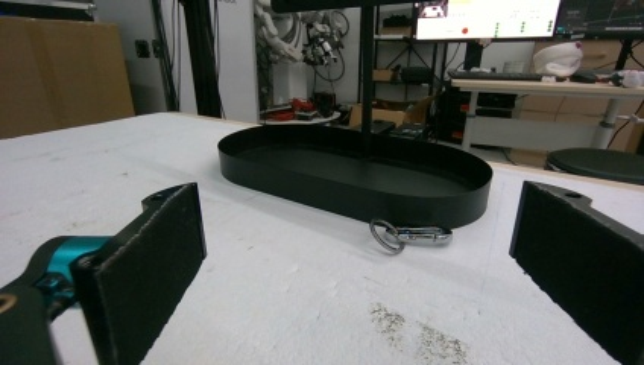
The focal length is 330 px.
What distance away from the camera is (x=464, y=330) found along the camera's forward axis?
167 millimetres

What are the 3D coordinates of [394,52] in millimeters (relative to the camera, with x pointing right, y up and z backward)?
(717, 1279, -3254)

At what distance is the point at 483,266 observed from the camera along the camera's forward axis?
0.215 m

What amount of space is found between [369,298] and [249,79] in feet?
8.789

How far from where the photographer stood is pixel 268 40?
113.34 inches

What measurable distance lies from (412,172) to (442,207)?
0.124 m

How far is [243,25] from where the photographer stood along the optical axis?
97.16 inches

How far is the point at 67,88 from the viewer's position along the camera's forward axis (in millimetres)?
1702

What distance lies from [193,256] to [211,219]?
0.198 m

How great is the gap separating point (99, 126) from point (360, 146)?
48.2cm

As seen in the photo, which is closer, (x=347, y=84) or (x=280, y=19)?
(x=280, y=19)

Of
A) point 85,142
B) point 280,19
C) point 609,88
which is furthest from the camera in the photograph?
point 280,19

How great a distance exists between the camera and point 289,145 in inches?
18.08

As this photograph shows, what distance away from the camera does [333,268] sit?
0.215 meters

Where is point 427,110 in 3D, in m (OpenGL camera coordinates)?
(0.887, 0.600, -2.760)

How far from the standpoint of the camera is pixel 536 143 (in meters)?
1.695

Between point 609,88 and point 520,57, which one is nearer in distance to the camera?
point 609,88
